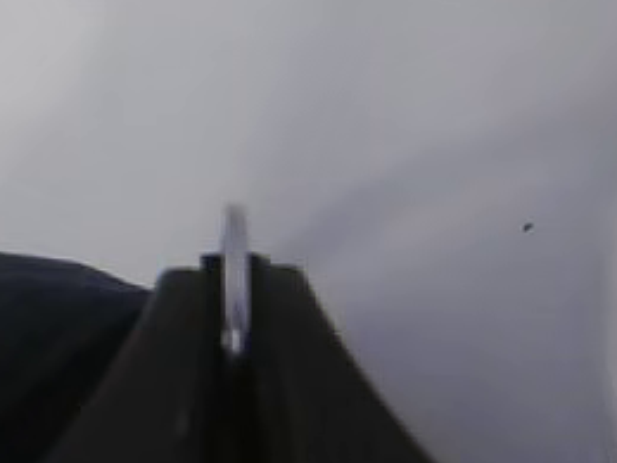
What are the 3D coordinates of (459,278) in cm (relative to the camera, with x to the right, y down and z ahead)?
(3.7, 1.1, 29.2)

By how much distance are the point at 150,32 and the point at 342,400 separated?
0.289 metres

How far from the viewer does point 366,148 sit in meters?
0.316

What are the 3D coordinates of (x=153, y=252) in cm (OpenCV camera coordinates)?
(-4.5, 0.6, 33.4)

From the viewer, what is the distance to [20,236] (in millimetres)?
357

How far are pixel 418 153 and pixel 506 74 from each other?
0.100 feet

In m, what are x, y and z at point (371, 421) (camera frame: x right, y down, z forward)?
(0.005, 0.014, 0.090)

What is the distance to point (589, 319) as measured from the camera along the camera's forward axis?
277 mm

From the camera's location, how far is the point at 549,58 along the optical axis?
0.989 ft

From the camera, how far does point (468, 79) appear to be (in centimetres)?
31.0

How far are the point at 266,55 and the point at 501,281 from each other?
10.2 centimetres

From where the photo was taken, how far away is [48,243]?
351 millimetres

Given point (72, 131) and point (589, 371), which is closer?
point (589, 371)

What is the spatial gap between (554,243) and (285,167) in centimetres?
7.9

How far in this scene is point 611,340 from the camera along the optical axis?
27.4 cm

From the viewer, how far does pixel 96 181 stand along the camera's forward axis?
0.353m

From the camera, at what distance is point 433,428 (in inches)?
11.18

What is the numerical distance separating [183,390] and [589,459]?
0.193 m
